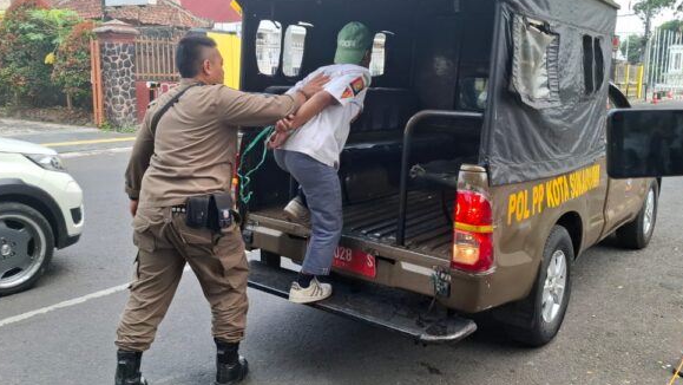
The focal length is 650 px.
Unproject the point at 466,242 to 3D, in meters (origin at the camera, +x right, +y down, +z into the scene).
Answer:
(0.65, 0.26, 3.35)

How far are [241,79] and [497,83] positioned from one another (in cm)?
217

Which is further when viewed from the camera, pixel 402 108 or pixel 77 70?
pixel 77 70

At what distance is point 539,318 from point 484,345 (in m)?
0.45

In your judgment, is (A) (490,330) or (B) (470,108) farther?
(B) (470,108)

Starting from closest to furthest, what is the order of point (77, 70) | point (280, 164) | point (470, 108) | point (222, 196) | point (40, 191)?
point (222, 196)
point (280, 164)
point (40, 191)
point (470, 108)
point (77, 70)

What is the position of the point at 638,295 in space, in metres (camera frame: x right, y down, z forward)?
(2.44, 0.85, 5.27)

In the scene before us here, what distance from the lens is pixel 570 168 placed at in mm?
4412

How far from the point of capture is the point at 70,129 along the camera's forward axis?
15679 millimetres

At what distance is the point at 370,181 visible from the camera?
17.6 ft

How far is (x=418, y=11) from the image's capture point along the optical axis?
569cm

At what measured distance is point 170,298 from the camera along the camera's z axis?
138 inches

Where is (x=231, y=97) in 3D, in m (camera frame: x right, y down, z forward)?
(-0.56, -0.49, 3.33)

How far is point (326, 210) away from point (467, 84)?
270 centimetres

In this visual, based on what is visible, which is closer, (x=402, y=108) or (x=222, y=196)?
(x=222, y=196)

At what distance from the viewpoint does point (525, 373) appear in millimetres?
3858

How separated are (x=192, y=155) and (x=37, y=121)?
1568cm

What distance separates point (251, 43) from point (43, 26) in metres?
14.4

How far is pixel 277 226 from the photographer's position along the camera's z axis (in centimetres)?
420

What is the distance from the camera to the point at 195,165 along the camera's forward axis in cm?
335

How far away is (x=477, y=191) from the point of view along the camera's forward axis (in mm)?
3302

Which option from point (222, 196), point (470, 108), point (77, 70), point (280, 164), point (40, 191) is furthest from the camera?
point (77, 70)

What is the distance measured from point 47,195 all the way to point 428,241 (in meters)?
2.99
